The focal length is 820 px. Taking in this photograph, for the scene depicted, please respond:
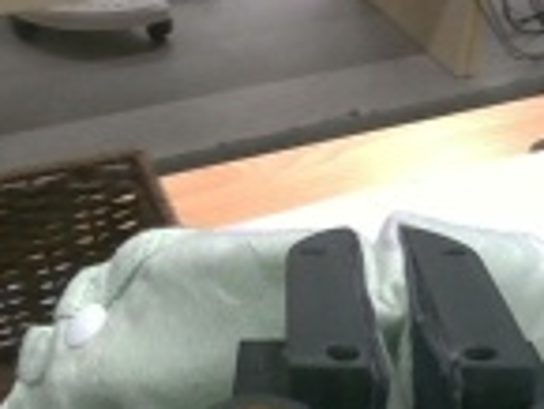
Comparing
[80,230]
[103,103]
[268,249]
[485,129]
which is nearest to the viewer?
[268,249]

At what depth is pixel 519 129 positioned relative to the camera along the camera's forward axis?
68.6cm

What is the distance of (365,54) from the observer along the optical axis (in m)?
2.054

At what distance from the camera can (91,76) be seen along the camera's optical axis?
6.390ft

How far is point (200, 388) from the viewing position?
0.378 ft

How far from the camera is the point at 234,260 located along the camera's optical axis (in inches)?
4.84

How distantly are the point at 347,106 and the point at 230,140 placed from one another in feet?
0.959

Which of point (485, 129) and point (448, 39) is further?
point (448, 39)

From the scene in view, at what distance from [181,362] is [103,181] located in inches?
12.04

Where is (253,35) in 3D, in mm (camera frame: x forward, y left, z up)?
(2118, 47, 430)

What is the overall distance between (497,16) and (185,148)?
0.786 metres

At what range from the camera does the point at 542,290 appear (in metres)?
0.120

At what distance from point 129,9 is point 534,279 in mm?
1971

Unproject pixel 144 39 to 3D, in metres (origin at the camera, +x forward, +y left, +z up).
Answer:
(2.096, 0.322, 0.415)

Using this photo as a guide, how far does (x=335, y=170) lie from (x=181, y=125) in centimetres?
118.5

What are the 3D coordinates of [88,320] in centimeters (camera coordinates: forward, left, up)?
(13.1, 3.0, -1.9)

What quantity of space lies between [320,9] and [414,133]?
163.0 centimetres

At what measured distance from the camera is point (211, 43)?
6.856ft

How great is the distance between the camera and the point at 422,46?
2078 mm

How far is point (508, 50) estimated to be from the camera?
196.7 cm

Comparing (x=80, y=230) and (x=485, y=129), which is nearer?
(x=80, y=230)

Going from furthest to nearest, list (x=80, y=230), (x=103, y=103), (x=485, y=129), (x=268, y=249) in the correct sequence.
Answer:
1. (x=103, y=103)
2. (x=485, y=129)
3. (x=80, y=230)
4. (x=268, y=249)

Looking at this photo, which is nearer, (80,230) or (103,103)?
(80,230)
